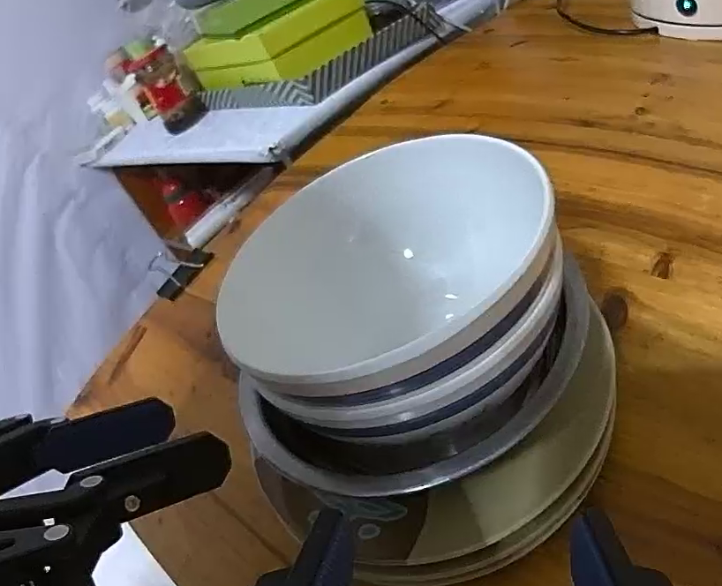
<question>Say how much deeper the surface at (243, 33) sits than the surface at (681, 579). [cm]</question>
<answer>Around 45.8 cm</answer>
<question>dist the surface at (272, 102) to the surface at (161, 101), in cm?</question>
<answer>Around 21.3 cm</answer>
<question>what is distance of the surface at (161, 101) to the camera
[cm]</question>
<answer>Around 73.6 cm</answer>
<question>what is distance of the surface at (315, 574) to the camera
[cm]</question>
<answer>Around 9.1 cm</answer>
